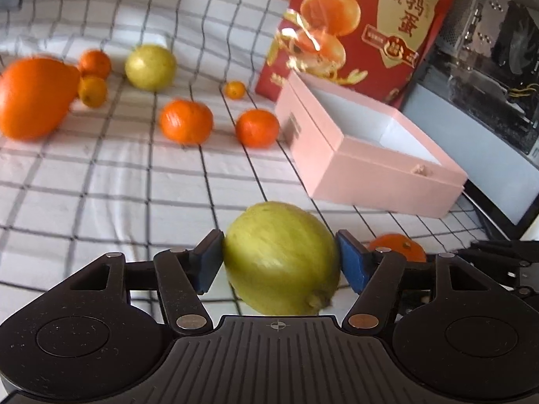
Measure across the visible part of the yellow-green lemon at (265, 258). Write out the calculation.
Actual size: about 5.0 cm
Endpoints: (224, 259), (339, 257)
Size in the image = sqrt((339 - 224)^2 + (259 - 257)^2) = 115 px
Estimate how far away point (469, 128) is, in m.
0.39
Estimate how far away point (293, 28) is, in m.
0.41
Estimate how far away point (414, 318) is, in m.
0.06
